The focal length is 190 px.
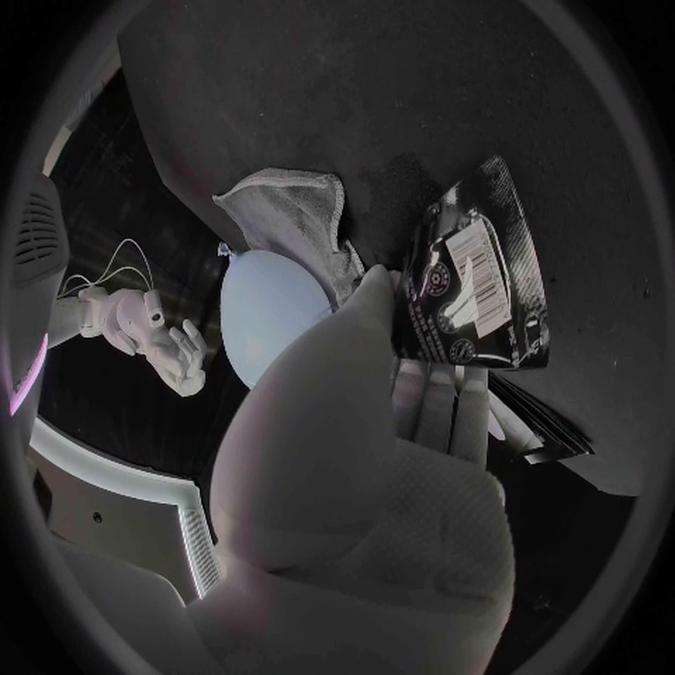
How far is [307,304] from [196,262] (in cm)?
120.2

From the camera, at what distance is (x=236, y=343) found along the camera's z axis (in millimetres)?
234

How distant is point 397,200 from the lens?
0.10m

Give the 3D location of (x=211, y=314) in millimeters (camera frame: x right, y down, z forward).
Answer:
(-885, -132, 1157)

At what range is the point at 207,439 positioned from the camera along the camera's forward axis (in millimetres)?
1270

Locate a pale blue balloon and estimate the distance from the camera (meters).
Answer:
(274, 317), 0.228 meters

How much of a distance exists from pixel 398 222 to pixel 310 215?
0.264 feet

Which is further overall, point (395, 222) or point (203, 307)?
point (203, 307)

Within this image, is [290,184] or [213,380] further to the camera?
[213,380]

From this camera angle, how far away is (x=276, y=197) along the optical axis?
157 mm

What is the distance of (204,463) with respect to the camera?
125.4 centimetres

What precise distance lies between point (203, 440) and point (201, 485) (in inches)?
14.11

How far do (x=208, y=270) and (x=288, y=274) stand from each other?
3.845 ft

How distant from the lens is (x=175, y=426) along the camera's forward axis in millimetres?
1077

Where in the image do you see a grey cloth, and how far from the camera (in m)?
(288, 204), 0.156 m

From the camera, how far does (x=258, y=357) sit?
9.08 inches

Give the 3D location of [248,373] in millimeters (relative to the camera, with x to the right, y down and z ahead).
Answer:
(-123, 39, 241)

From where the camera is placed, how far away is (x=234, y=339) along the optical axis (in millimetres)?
234

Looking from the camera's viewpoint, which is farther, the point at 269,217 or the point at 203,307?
the point at 203,307

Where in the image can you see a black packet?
(471, 281)
